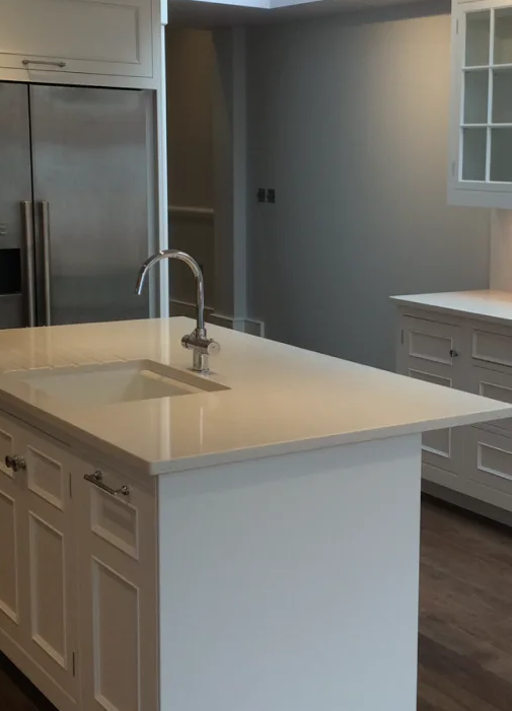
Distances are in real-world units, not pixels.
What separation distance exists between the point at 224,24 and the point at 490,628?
434 centimetres

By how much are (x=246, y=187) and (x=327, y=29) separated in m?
1.29

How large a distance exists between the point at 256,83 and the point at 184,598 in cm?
498

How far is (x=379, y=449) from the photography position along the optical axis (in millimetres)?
2347

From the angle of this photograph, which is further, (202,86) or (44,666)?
(202,86)

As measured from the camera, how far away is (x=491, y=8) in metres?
4.28

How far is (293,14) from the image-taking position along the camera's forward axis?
5.81 meters

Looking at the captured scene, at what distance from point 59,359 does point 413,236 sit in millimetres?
2832

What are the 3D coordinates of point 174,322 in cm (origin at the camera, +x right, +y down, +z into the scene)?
(-29, -12, 378)

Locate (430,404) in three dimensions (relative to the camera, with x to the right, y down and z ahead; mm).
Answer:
(408, 114, 2445)

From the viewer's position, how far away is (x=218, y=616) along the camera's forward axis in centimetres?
216

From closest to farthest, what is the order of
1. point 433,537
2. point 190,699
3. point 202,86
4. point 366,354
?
1. point 190,699
2. point 433,537
3. point 366,354
4. point 202,86

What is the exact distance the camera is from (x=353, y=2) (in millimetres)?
5209

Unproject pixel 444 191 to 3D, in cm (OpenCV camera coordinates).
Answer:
(94, -82, 519)

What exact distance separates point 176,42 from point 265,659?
583cm

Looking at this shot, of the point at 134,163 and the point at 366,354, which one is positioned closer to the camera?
the point at 134,163

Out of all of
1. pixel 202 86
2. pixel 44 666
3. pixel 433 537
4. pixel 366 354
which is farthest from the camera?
pixel 202 86

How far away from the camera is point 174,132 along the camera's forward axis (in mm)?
7474

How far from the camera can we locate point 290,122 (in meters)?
6.29

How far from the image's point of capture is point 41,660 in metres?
2.65

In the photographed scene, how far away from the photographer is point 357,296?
19.4ft

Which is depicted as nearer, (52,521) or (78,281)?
(52,521)

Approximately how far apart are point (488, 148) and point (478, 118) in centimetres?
15
